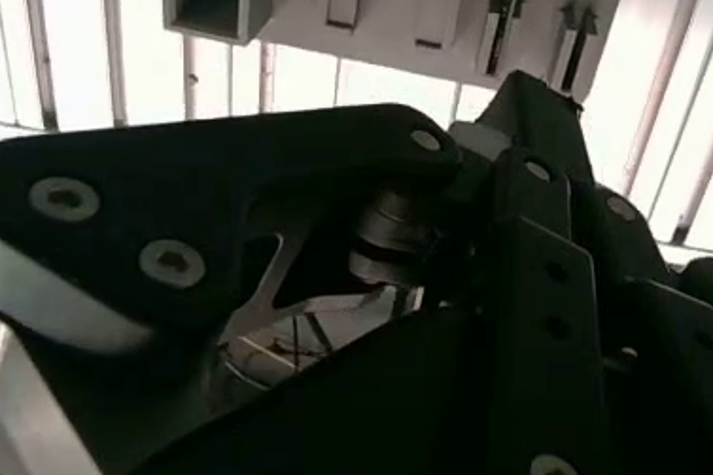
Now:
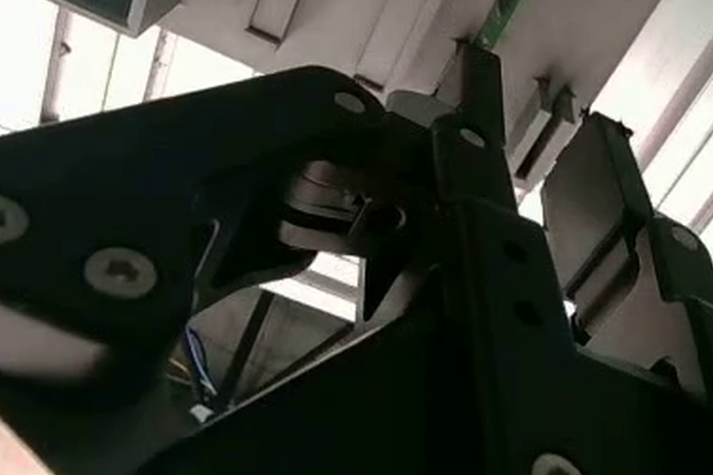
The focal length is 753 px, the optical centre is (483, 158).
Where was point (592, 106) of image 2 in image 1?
[612, 22]
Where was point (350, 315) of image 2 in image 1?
hidden
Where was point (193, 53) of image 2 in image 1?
[289, 57]
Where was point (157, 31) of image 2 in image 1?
[259, 44]
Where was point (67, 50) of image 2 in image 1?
[194, 79]
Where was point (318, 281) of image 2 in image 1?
hidden
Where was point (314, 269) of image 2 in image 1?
hidden
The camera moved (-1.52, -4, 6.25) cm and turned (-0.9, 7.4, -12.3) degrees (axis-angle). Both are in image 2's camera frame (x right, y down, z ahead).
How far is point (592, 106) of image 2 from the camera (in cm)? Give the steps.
Same point in image 1: (612, 22)
Lens distortion: small
Without the rotation = (612, 22) rotated by (0.9, -7.4, 12.3) degrees = (541, 32)
Disparity in y = 32 - 106 = -74 px
Pixels from centre = 32 - 158 = -126 px
Depth = (focal length * move down - pixels from centre * move ahead) / disparity = (753 * (-4) - (-126) * 6.25) / (-74) = (-3012 - (-787.5)) / (-74) = -2224.5 / (-74) = 30.1 cm
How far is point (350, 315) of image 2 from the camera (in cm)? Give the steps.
Same point in image 1: hidden, so can't triangulate
Depth ~ 37.2 cm
